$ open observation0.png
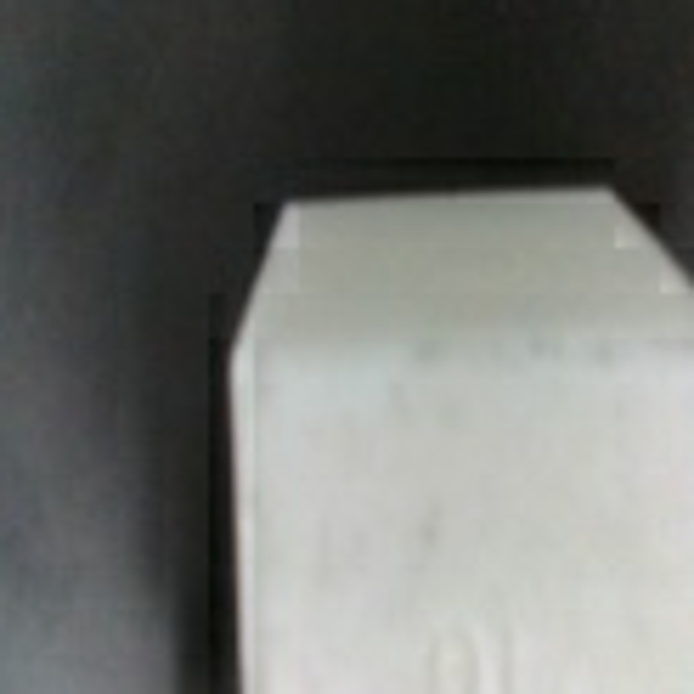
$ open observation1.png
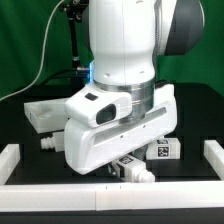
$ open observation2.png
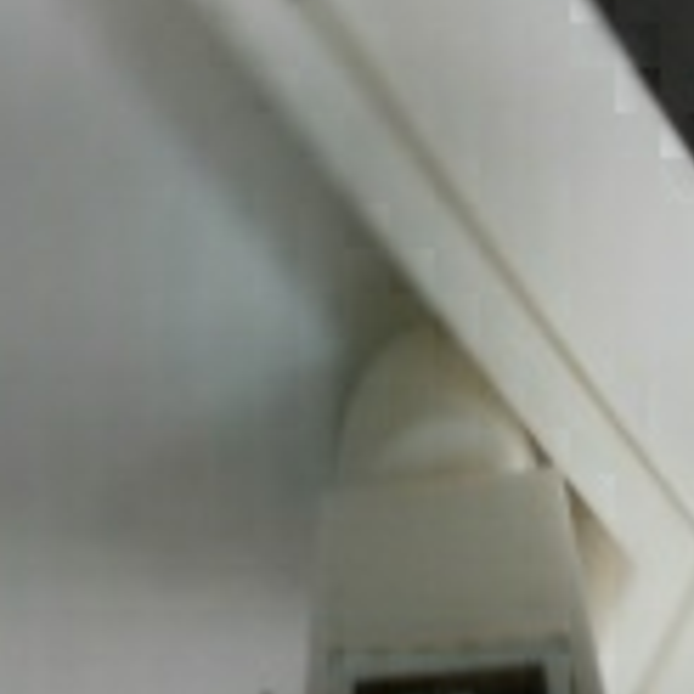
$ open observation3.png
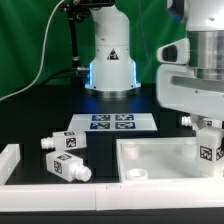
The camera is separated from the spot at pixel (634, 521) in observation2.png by 11.9 centimeters.
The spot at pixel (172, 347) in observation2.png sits 14.3 centimeters from the camera.
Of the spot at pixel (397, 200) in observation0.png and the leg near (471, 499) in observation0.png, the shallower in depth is the leg near (471, 499) in observation0.png.
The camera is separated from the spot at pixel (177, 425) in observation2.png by 14.6 centimeters.
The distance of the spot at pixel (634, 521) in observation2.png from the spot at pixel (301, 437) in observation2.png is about 5.4 centimeters.
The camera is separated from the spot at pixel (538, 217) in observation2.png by 11.2 centimeters.
